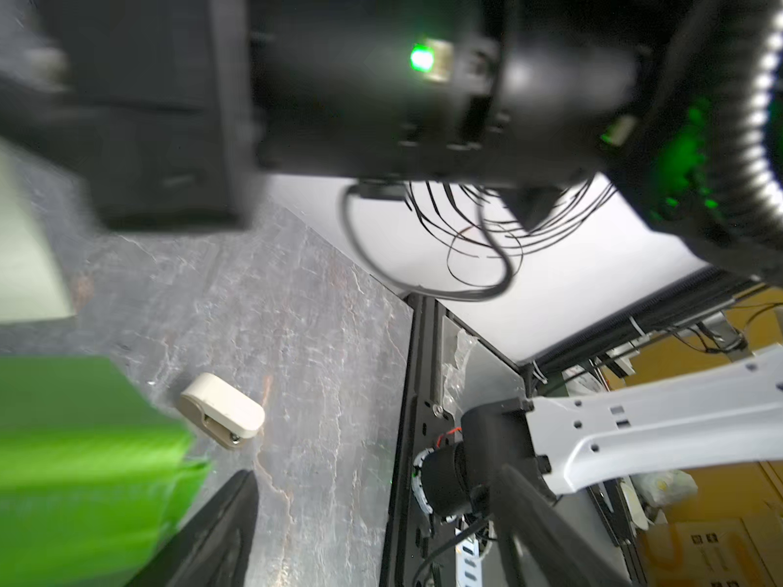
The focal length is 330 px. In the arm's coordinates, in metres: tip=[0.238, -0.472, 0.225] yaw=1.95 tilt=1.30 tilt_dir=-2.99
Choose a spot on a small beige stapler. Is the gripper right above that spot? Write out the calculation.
Small beige stapler: at (222, 409)
Spot straight below the gripper: (171, 564)
Offset right in the image ≈ -0.005 m, after correcting for the viewing angle (in raw pixels, the point is right of the landing spot)
Offset up in the image ≈ 0.087 m
Image right, in the arm's axes = (cos(yaw), sin(yaw)) = (cos(1.95), sin(1.95)) = (-0.370, 0.929)
Image up, in the arm's axes = (-sin(yaw), cos(yaw)) = (-0.929, -0.370)
Move = offset right · image right + offset up · image up = -0.005 · (-0.370, 0.929) + 0.087 · (-0.929, -0.370) = (-0.079, -0.037) m
New position = tip + move = (0.238, -0.472) + (-0.079, -0.037) = (0.159, -0.509) m
Distance to move = √((-0.079)² + (-0.037)²) = 0.087 m
Lined up (within 0.02 m)? 0.087 ≥ 0.02, so no
